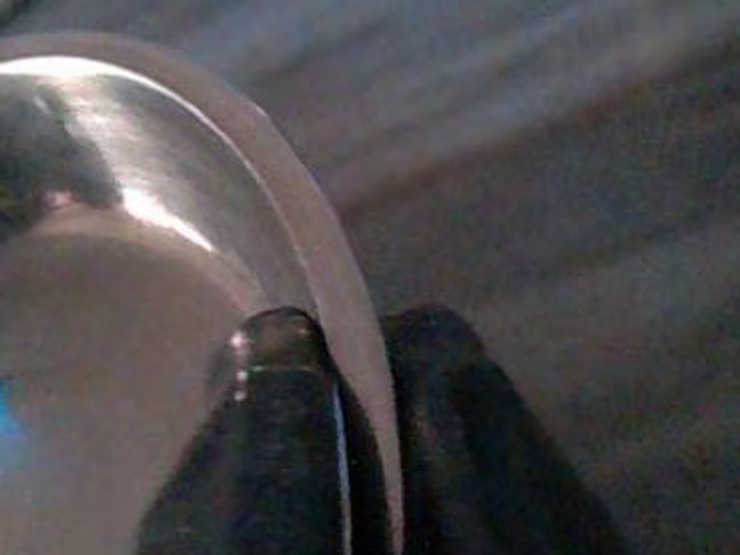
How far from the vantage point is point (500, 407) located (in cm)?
7.3

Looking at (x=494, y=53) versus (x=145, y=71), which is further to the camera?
(x=494, y=53)

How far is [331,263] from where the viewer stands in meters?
0.089

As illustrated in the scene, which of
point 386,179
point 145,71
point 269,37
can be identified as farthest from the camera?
point 269,37

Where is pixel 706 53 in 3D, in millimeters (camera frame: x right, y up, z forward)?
(54, 36, 136)

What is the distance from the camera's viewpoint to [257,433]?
6.7 centimetres

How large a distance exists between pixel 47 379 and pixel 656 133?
11.6cm

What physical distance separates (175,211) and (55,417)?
44 mm

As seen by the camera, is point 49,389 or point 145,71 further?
point 49,389

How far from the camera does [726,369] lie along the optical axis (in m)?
0.102

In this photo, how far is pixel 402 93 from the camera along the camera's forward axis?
163 millimetres

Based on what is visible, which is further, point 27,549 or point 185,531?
point 27,549

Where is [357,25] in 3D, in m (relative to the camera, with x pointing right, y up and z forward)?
(-0.003, 0.059, 0.193)

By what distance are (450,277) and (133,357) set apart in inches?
2.27

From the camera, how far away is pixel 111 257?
0.152 metres

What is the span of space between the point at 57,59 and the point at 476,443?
0.314 feet

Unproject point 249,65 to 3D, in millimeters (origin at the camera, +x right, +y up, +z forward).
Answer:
(-30, 52, 201)

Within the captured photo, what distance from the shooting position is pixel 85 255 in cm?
15.4

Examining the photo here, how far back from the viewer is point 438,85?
6.39 inches

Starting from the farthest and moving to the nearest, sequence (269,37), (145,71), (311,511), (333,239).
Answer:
(269,37)
(145,71)
(333,239)
(311,511)

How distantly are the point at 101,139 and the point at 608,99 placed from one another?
86mm

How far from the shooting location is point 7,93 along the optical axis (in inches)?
5.25
